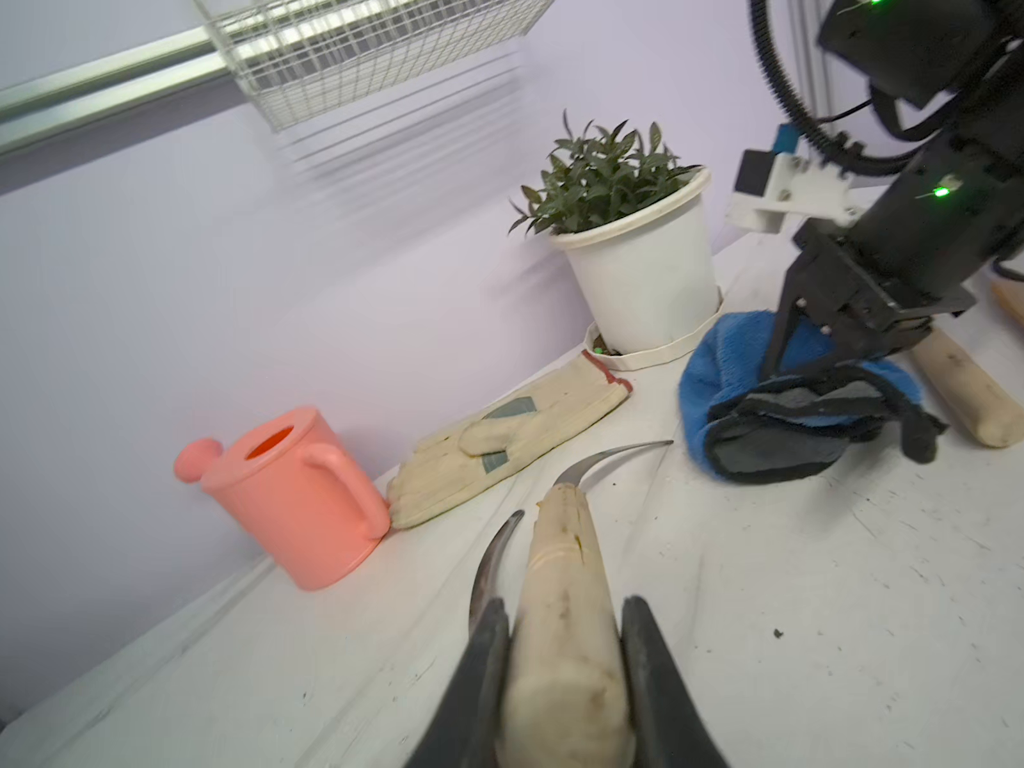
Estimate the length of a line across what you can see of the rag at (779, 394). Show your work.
True span: about 14.3 cm
Opposite edges: (680, 407), (911, 377)
Span in the image = sqrt((911 - 680)^2 + (407 - 377)^2) = 233 px
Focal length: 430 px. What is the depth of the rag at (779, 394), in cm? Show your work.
Depth = focal length * true span / span in the image = 430 * 14.3 / 233 = 26.4 cm
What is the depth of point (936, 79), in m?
0.181
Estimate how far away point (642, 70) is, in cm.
54.8
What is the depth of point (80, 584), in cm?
42.1
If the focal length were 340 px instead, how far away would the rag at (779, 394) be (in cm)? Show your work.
Depth = focal length * true span / span in the image = 340 * 14.3 / 233 = 20.9 cm
